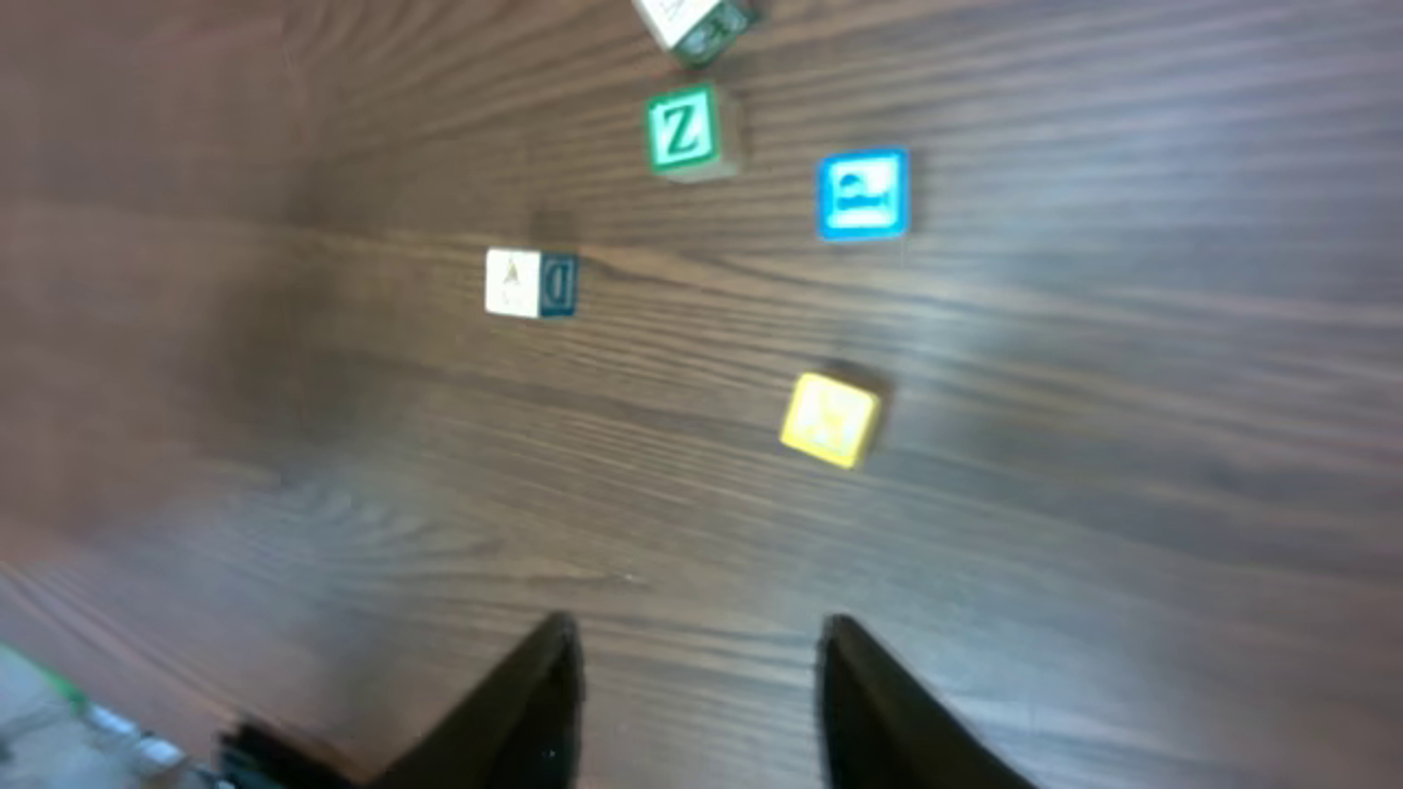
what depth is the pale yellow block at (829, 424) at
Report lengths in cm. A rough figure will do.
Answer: 27 cm
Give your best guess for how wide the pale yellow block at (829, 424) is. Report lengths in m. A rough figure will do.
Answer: 0.03 m
